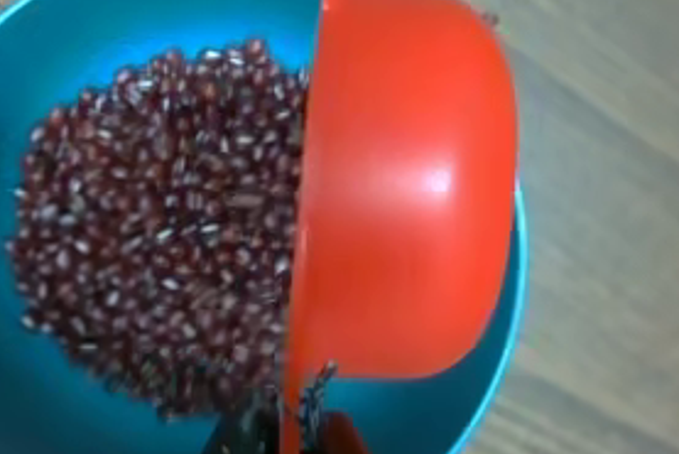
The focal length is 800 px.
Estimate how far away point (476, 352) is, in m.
0.22
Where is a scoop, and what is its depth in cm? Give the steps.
Pixel: (408, 133)
Edge pixels: (299, 190), (514, 210)
Size in the image = √((514 - 299)² + (210 - 190)²) = 216 px
Actual size ≈ 2.9 cm
Distance = focal length · actual size / size in the image = 800 · 2.9 / 216 = 10.7 cm
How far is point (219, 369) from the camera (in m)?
0.26
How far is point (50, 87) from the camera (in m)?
0.24
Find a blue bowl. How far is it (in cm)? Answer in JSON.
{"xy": [72, 452], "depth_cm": 23.2}
